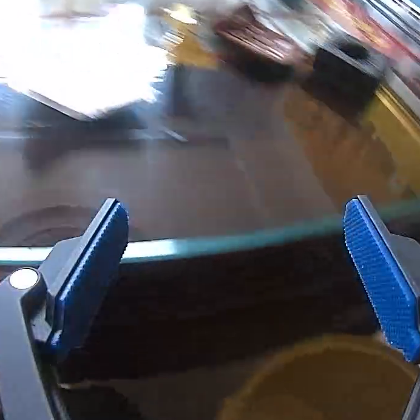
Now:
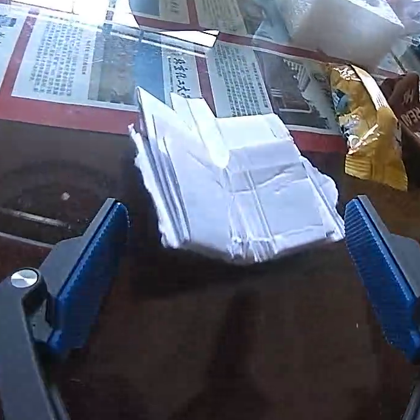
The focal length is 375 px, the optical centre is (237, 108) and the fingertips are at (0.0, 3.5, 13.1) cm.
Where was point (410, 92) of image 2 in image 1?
[242, 15]
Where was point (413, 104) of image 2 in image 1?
[248, 23]
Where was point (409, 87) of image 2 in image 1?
[239, 12]
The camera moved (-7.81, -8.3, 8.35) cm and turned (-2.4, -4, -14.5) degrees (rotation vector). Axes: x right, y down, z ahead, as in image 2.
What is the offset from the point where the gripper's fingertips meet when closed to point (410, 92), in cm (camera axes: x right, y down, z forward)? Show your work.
In image 1: (242, 15)
Lens distortion: too large to triangulate
Estimated depth: about 26.2 cm
Right of the camera: about 13.1 cm
Down from the camera: about -1.2 cm
Offset = (right, down, depth) - fingertips = (13.1, -1.2, 26.2) - (0.0, 3.5, 13.1) = (13.1, -4.7, 13.1) cm
Between the fingers? no
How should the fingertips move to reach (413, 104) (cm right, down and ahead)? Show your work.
In image 1: (248, 23)
Lens distortion: too large to triangulate
Estimated depth: about 26.9 cm
Right of the camera: about 13.7 cm
Down from the camera: about -0.3 cm
Offset = (right, down, depth) - fingertips = (13.7, -0.3, 26.9) - (0.0, 3.5, 13.1) = (13.7, -3.8, 13.8) cm
Between the fingers? no
